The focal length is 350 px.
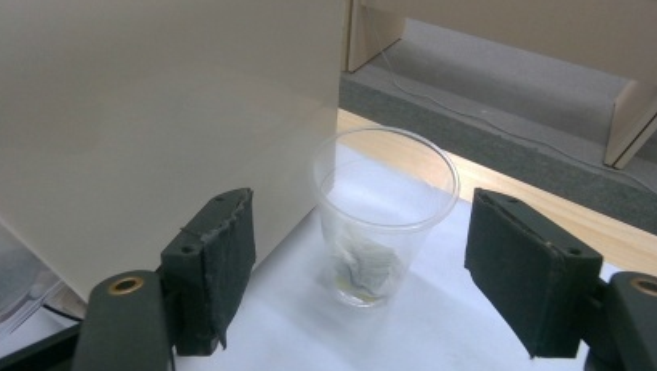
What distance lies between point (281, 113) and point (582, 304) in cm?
13.5

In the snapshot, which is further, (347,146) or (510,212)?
(347,146)

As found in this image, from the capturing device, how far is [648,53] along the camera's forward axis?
3.536 feet

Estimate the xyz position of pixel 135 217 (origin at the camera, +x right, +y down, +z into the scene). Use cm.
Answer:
(-6.5, 1.1, 11.7)

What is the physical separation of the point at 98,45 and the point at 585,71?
2.298 metres

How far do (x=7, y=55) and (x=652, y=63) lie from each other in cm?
152.4

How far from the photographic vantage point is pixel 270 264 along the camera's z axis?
234mm

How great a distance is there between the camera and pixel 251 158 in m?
0.160

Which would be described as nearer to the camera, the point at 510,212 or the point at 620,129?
the point at 510,212

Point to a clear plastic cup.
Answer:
[384,211]

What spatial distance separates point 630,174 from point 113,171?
1673 millimetres

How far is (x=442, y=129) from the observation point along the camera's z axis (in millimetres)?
1440

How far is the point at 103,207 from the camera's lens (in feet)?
0.346

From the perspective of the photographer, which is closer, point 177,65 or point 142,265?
point 177,65

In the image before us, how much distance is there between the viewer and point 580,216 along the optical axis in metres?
0.300

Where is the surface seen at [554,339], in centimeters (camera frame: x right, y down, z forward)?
(4.5, 3.1, 6.9)

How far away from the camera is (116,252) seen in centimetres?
11.6

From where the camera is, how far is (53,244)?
0.096 metres
